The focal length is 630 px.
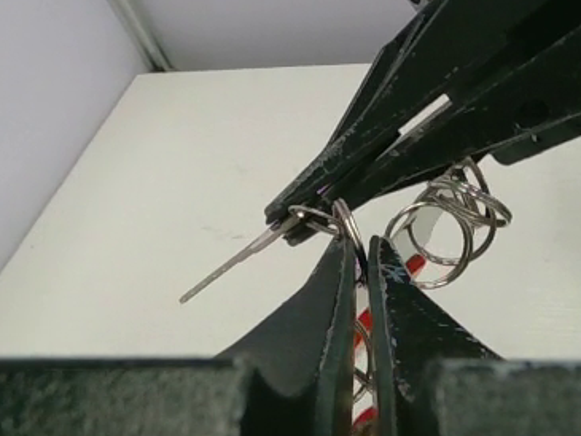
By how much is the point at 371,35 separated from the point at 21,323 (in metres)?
0.551

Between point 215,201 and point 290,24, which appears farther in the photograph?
point 290,24

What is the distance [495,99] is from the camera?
157 mm

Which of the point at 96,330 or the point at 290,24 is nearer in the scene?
the point at 96,330

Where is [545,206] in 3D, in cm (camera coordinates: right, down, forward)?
(24.7, -1.1, 58.2)

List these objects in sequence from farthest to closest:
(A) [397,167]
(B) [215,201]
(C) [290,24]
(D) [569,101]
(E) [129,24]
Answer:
(E) [129,24]
(C) [290,24]
(B) [215,201]
(A) [397,167]
(D) [569,101]

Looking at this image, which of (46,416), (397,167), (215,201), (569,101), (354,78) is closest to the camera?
(46,416)

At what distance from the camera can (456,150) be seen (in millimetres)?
166

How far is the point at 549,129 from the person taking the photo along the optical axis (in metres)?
0.192

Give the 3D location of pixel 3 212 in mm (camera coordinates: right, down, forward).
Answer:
(-337, -8, 787)

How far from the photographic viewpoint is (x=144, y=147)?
33.29 inches

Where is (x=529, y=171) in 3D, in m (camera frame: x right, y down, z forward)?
(0.244, -0.048, 0.614)

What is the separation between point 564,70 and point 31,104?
2.549 ft

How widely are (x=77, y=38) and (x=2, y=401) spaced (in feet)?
2.999

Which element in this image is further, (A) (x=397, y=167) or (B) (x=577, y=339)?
(B) (x=577, y=339)

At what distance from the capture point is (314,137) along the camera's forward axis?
29.53 inches

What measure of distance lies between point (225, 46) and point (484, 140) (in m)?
0.827

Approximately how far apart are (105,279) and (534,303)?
44.9 centimetres

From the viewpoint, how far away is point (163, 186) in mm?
780

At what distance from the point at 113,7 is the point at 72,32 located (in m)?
0.091

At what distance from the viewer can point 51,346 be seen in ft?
2.214

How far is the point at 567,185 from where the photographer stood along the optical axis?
588 mm

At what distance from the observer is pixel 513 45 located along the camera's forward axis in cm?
15.3
